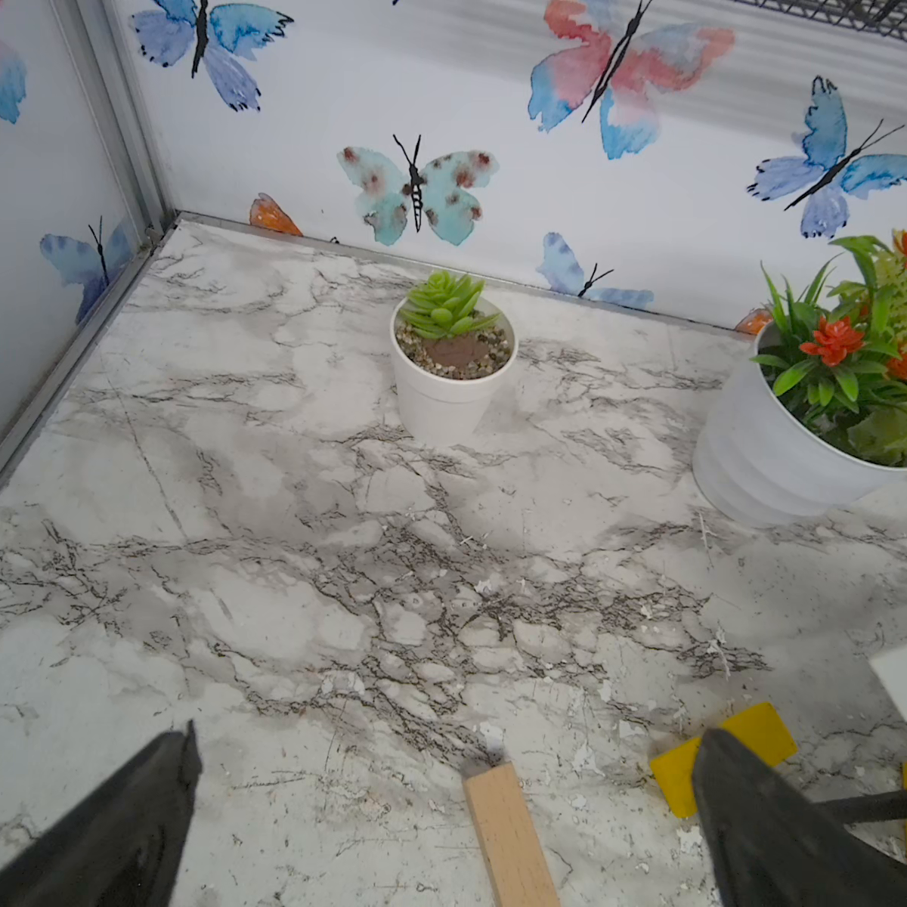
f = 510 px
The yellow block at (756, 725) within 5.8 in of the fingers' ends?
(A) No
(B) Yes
(A)
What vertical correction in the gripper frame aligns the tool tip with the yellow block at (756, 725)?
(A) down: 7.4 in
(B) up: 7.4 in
(A)
